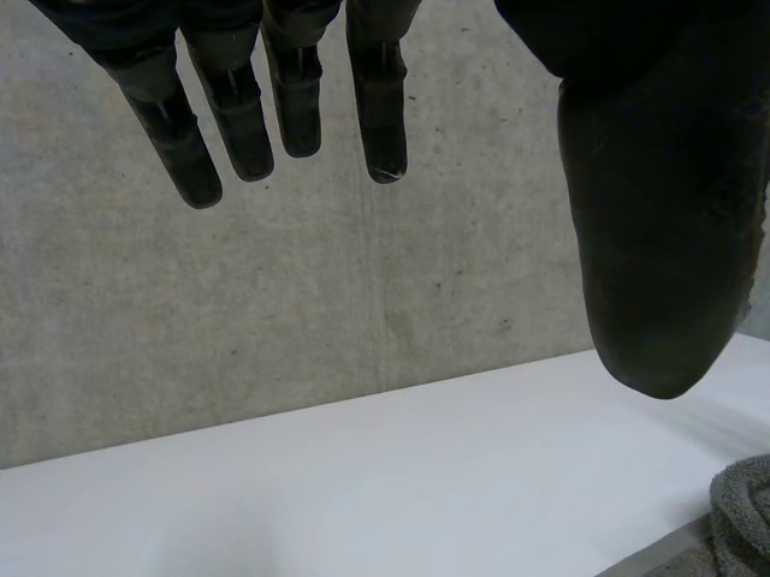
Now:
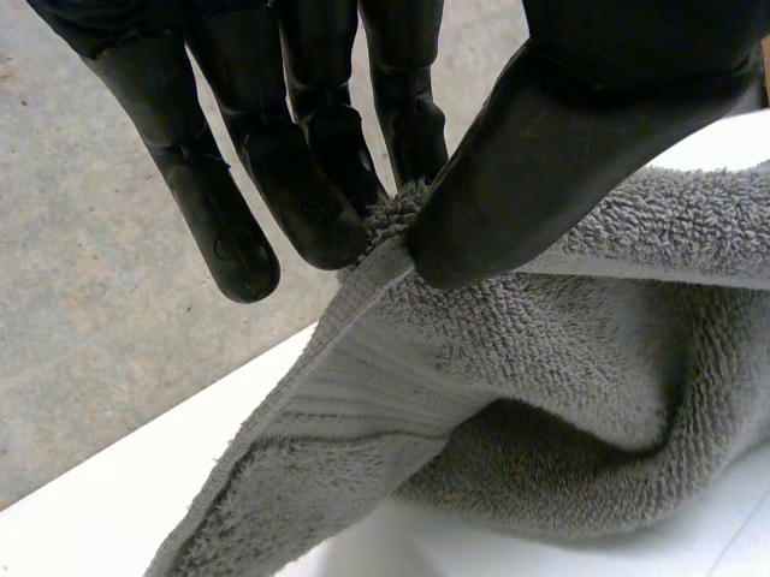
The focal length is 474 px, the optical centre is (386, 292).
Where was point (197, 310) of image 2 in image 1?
[240, 356]
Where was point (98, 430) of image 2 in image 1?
[120, 428]
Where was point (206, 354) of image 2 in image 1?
[233, 395]
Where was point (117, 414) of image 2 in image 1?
[140, 419]
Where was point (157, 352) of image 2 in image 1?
[192, 380]
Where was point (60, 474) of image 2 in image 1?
[77, 452]
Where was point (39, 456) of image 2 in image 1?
[67, 431]
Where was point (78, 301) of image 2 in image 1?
[148, 316]
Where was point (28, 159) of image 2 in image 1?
[155, 191]
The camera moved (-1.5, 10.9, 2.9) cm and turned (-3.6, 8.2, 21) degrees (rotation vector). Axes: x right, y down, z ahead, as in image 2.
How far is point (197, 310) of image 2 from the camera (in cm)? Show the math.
Match in image 1: (240, 356)
Lens distortion: small
Corrected for the turn = (240, 356) rotated by (3.6, -8.2, -21) degrees = (195, 392)
Parallax in y = 392 − 310 = 82 px
Pixels from centre = 392 − 292 = 100 px
Depth = (focal length × move down − pixels from centre × move ahead) / parallax = (474 × 10.9 − 100 × 2.9) / 82 = (5166.6 − 290) / 82 = 4876.6 / 82 = 59.5 cm
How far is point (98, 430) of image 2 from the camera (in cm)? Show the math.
Match in image 1: (120, 428)
Lens distortion: small
Corrected for the turn = (120, 428) rotated by (3.6, -8.2, -21) degrees = (100, 511)
Parallax in y = 511 − 430 = 81 px
Pixels from centre = 511 − 292 = 219 px
Depth = (focal length × move down − pixels from centre × move ahead) / parallax = (474 × 10.9 − 219 × 2.9) / 81 = (5166.6 − 635.1) / 81 = 4531.5 / 81 = 55.9 cm
